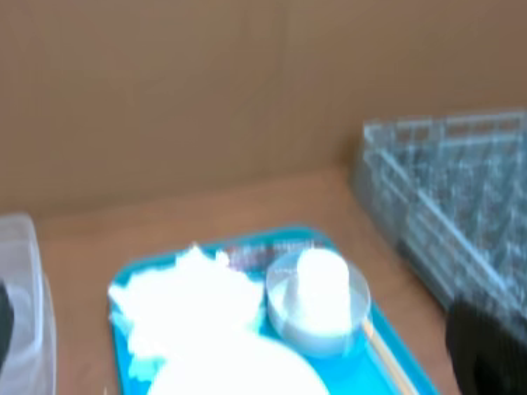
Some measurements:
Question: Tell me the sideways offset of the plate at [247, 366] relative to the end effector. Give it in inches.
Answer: 0.7 in to the right or so.

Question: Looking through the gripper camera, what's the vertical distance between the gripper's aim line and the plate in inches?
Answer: 13.9 in down in the wrist view.

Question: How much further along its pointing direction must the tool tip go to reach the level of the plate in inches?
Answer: Around 10.2 in forward.

